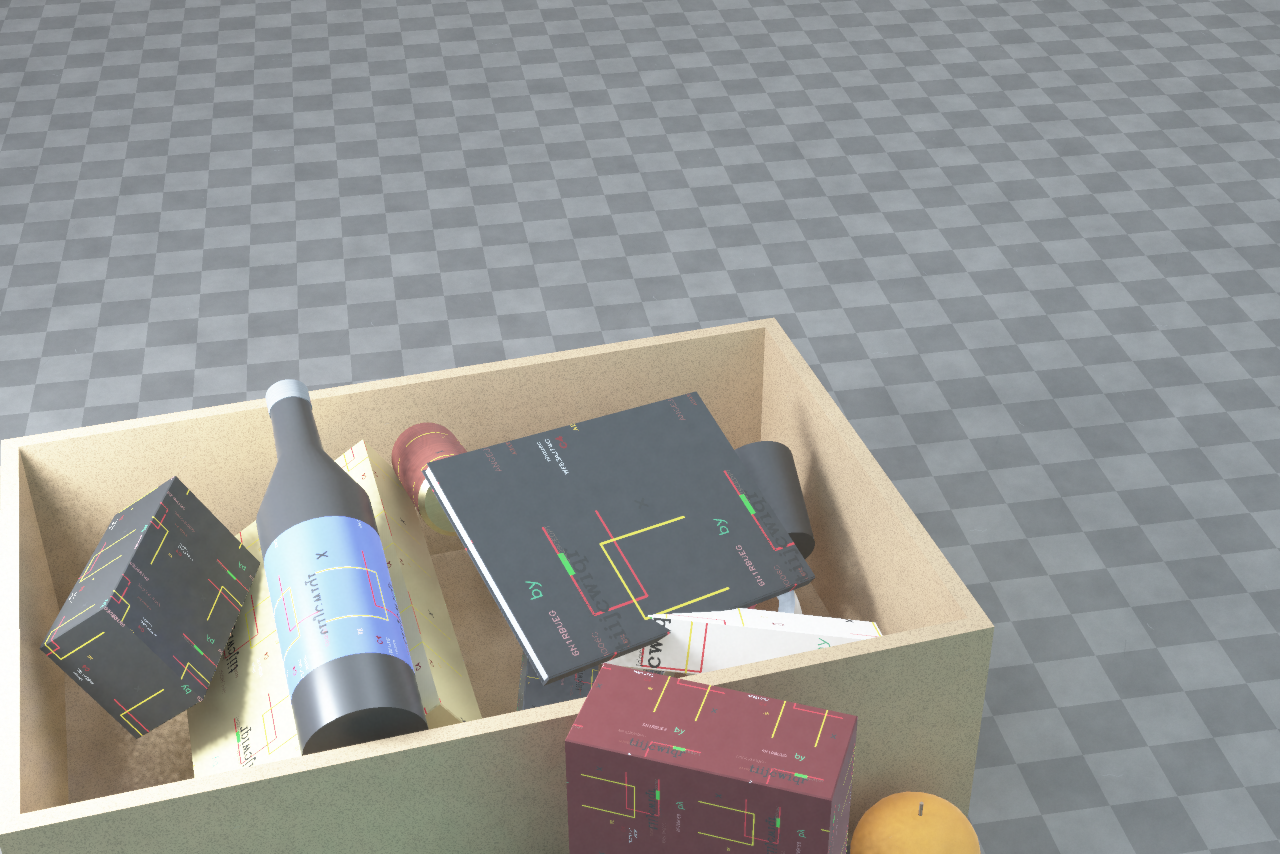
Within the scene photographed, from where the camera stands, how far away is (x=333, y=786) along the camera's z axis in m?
1.010

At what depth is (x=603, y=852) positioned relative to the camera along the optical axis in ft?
3.256

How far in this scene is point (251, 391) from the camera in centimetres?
164.3

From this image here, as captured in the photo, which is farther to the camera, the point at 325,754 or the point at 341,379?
the point at 341,379

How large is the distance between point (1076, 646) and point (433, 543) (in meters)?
0.515

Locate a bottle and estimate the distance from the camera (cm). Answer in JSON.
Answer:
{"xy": [331, 592], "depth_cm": 106.7}

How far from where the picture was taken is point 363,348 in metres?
1.706

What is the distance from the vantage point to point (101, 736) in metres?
1.258

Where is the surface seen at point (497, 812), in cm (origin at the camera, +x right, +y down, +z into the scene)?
(-8.6, 23.4, 106.0)

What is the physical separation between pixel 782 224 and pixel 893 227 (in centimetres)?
12.1

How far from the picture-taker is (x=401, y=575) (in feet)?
3.859

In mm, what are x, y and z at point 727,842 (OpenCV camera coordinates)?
(48, 227, 956)

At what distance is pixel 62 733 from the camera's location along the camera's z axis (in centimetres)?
123.7

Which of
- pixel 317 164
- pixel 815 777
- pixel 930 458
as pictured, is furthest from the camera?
pixel 317 164

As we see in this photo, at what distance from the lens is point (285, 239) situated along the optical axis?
189.5 centimetres

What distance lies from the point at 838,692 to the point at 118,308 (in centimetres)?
98.7

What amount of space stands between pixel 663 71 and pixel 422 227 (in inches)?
20.08

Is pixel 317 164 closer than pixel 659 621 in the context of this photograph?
No
